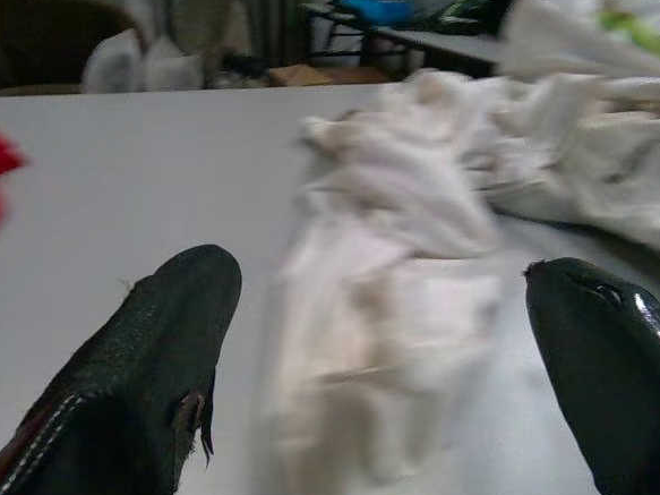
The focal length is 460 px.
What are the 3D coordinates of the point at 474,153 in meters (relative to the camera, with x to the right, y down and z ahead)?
(0.123, -0.079, 0.385)

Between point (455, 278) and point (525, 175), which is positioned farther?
point (525, 175)

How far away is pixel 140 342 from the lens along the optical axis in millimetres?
65

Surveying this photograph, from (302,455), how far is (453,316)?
0.316ft

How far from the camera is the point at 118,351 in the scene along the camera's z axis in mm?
63

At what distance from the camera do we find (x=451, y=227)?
1.001 feet

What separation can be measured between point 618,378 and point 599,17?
0.503m

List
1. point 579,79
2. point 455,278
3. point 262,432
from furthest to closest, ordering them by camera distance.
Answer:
point 579,79 > point 455,278 > point 262,432

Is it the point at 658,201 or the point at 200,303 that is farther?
the point at 658,201

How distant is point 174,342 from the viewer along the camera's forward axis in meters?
0.071

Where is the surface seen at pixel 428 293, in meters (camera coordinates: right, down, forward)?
(0.053, 0.025, 0.245)

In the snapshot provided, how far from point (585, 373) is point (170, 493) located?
71 millimetres

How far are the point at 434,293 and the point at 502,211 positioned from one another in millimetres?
192

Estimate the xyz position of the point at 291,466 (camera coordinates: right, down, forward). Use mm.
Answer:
(-16, 90, 191)

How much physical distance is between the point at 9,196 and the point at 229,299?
1.178 feet

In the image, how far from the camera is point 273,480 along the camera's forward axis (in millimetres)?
185

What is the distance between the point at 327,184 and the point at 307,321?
0.553 ft

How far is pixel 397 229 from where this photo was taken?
309 millimetres

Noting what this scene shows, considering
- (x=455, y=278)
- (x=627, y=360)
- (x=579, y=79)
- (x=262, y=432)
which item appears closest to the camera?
(x=627, y=360)

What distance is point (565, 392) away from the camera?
84mm

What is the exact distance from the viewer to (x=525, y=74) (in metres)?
0.457

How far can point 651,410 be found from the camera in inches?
2.49
